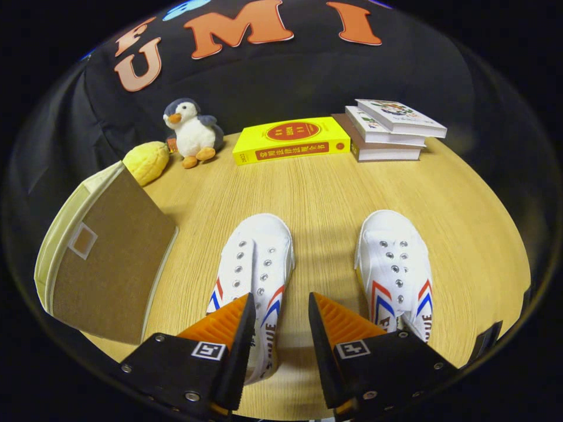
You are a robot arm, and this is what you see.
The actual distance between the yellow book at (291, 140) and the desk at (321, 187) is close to 16.0 cm.
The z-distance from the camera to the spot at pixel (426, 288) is 12.9 cm.
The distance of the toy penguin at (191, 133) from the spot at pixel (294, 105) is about 37.5 cm.
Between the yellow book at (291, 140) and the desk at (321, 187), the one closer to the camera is the desk.
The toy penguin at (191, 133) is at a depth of 42.4 cm.
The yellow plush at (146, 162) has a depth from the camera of 42.5 cm.
